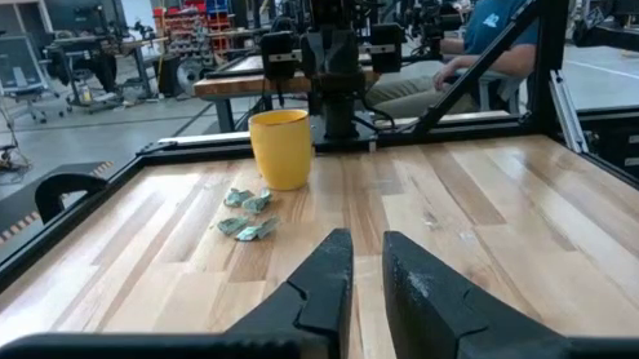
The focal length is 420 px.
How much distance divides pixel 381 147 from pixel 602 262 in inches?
17.41

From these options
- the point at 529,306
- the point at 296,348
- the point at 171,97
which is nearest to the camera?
the point at 296,348

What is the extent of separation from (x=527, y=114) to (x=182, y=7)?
491.6 cm

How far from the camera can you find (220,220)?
0.57m

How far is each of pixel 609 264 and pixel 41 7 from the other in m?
6.12

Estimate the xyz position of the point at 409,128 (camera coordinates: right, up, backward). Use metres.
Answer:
(0.170, 0.096, -0.781)

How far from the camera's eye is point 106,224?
0.60m

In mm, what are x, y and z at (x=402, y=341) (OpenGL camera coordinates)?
(17, -34, -87)

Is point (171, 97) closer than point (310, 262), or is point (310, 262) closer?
point (310, 262)

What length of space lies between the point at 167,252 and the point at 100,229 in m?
0.14

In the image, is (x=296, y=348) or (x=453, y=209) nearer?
(x=296, y=348)

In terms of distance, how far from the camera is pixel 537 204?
515 mm

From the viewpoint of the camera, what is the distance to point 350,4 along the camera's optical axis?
0.62 meters

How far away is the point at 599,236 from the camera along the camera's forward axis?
0.43m

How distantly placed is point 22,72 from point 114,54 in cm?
97.2

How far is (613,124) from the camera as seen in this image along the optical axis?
72.9 cm

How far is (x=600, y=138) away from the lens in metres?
0.74

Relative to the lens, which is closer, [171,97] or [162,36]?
[162,36]

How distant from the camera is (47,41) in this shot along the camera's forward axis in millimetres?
5011

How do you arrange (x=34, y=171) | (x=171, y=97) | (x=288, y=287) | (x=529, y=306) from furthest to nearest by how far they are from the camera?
1. (x=171, y=97)
2. (x=34, y=171)
3. (x=529, y=306)
4. (x=288, y=287)

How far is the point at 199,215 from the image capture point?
59.0 centimetres

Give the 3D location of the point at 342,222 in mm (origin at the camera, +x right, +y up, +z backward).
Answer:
(30, -54, -526)

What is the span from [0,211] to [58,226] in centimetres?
340.8
